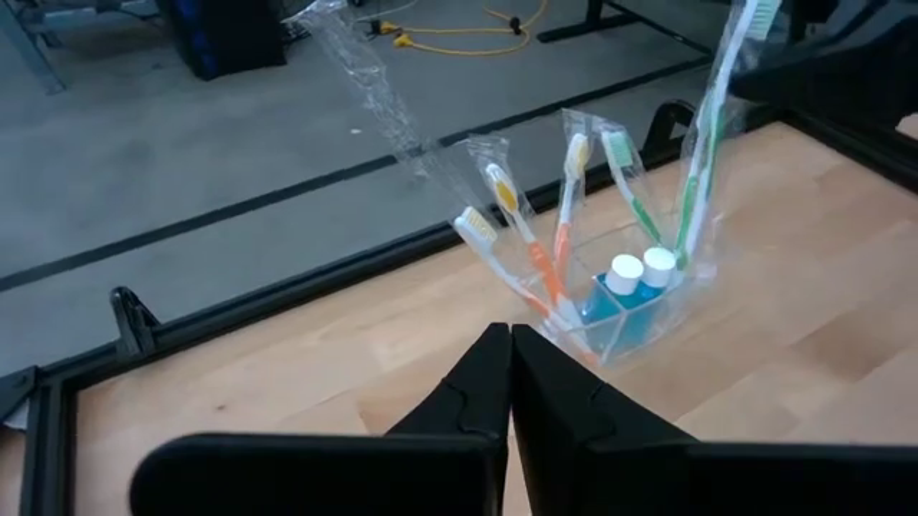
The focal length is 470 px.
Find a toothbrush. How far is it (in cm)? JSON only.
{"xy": [578, 149], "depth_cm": 32.6}
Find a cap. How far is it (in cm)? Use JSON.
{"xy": [626, 271], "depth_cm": 32.7}
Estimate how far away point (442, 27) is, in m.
2.916
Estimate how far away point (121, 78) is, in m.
2.468
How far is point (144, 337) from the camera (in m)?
0.365
